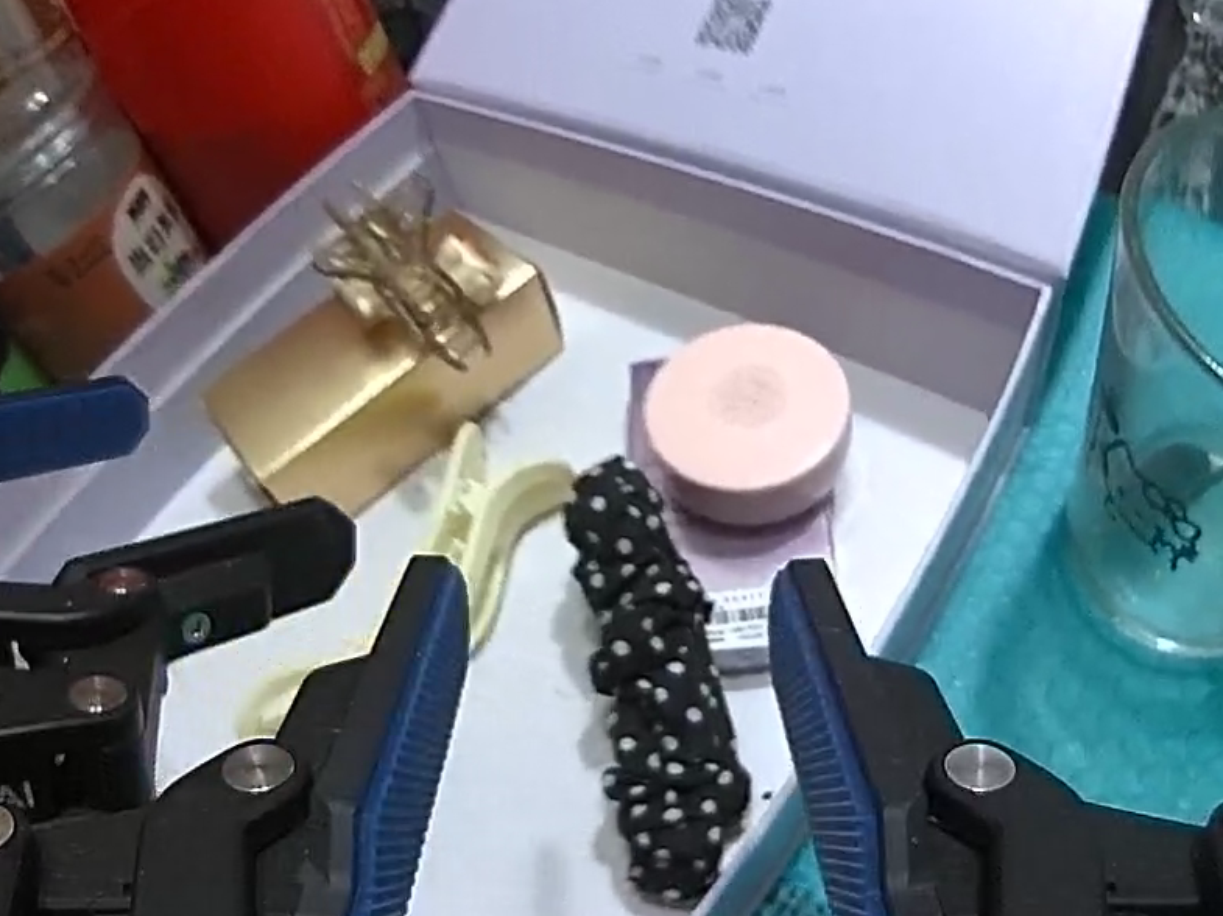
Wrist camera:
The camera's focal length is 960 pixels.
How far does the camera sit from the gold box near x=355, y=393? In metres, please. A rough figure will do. That's 0.25 m.
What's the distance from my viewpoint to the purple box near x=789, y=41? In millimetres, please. I'd estimate 256 mm.
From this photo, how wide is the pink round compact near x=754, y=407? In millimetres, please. Around 49 mm, I'd say.
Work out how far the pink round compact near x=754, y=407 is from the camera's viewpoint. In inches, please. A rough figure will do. It's roughly 9 in from the lens.
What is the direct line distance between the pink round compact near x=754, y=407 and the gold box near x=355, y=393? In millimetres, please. It's about 107 mm.
